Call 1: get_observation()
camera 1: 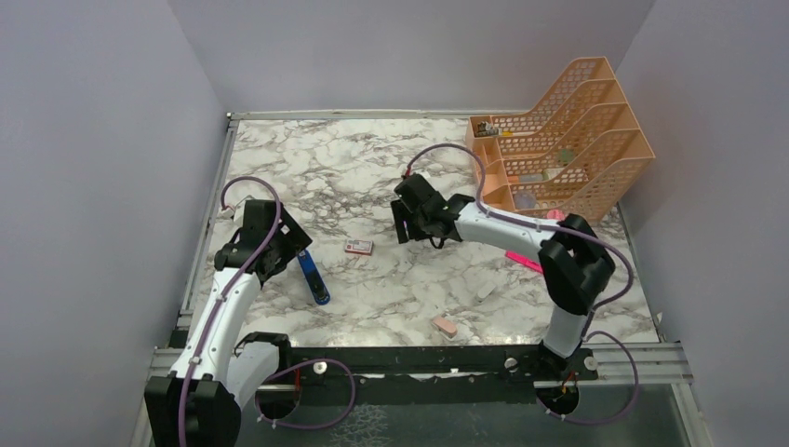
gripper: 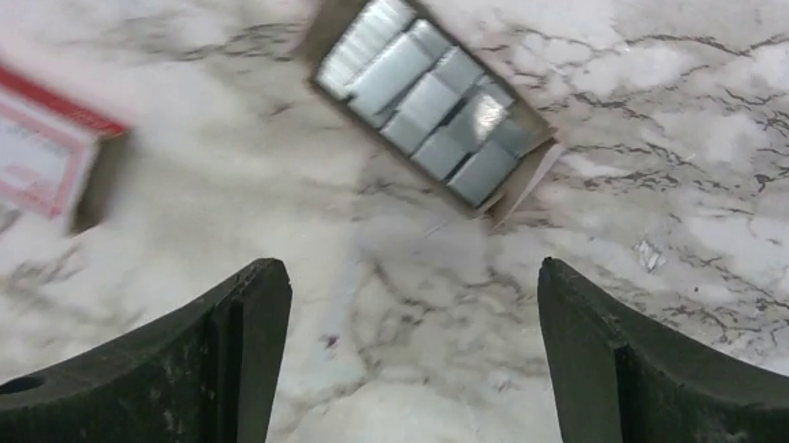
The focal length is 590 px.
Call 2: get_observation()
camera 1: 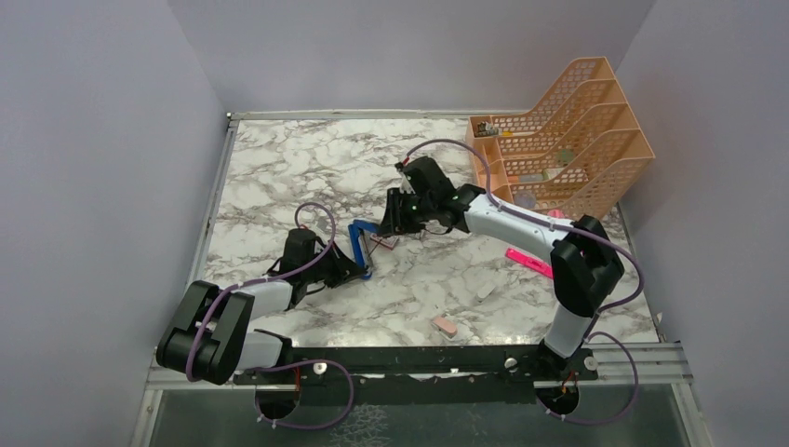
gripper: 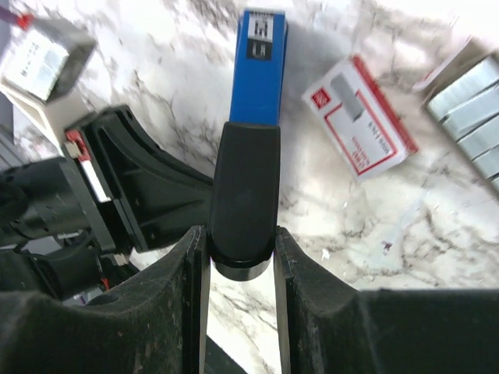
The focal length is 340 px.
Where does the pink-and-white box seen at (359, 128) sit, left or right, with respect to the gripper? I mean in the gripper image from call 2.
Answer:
right
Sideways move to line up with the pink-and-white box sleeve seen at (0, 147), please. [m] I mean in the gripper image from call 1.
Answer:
0.131 to the left
